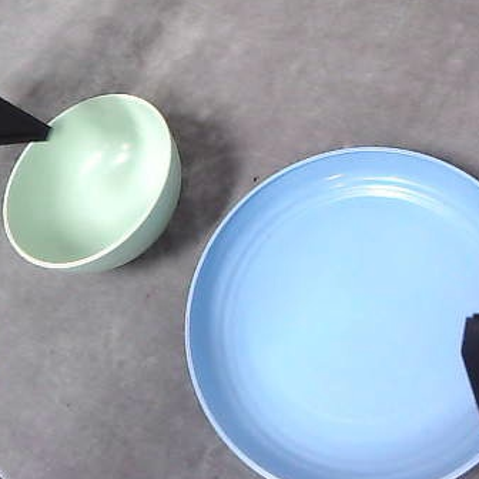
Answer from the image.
How far does the TCP still need to travel forward to reach the level of the green bowl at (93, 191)?
Answer: about 35.9 cm
Would moving the gripper 10 cm in its pointing direction leave it still before the blue plate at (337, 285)?
Answer: yes
To get my fingers lined up with the green bowl, which way and how far do I move sideways?
Answer: 10.4 cm left
Does the blue plate sit on the left-hand side of the gripper in this picture?
Answer: no
